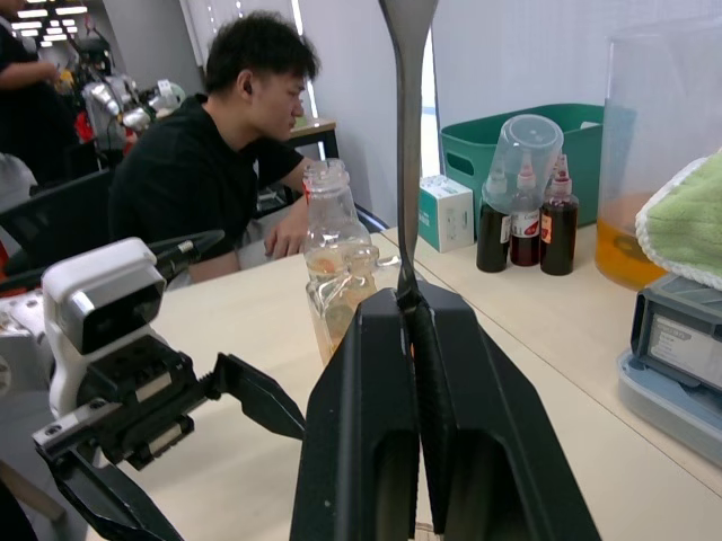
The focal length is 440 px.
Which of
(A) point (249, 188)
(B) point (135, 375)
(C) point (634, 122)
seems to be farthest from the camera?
(A) point (249, 188)

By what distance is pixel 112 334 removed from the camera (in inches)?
8.27

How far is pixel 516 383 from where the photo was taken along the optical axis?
0.066 metres

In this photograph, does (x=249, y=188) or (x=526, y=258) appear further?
(x=249, y=188)

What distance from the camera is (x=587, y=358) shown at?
1.340ft

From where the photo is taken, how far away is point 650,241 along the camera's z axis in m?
0.335

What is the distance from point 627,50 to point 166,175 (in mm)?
776

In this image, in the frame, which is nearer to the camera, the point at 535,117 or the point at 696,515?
the point at 696,515

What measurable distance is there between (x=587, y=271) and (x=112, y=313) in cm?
51.9

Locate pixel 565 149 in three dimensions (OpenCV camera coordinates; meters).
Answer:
(0.259, -0.150, 0.552)

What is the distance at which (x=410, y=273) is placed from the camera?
3.48 inches

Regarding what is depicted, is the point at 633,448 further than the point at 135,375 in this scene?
Yes

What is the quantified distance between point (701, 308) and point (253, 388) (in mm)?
297

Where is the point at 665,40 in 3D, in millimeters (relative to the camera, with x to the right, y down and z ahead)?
(266, -199, 380)

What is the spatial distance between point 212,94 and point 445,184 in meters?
0.577

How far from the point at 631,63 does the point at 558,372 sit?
302mm

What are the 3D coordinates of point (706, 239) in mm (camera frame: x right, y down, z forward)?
(244, -20, 306)

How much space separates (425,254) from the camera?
0.637 metres

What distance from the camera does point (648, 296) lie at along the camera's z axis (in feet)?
1.046

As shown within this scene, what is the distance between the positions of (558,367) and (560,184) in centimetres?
21.8

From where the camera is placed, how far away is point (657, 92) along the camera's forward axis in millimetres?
401

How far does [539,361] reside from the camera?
0.413 meters

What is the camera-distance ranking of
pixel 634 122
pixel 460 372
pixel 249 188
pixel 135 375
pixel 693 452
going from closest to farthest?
pixel 460 372, pixel 135 375, pixel 693 452, pixel 634 122, pixel 249 188
